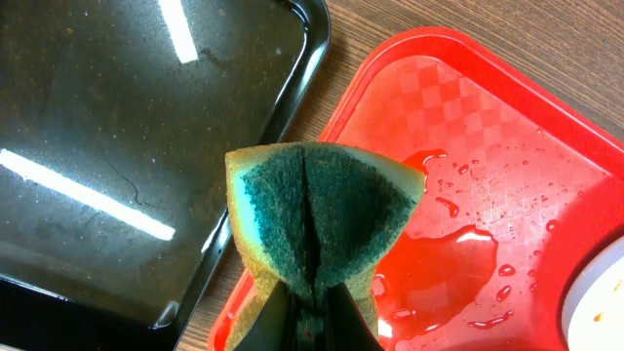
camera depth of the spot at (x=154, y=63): 18.6 cm.
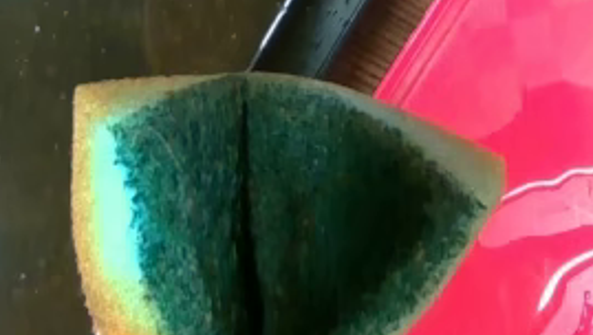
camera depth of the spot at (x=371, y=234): 8.4 cm.
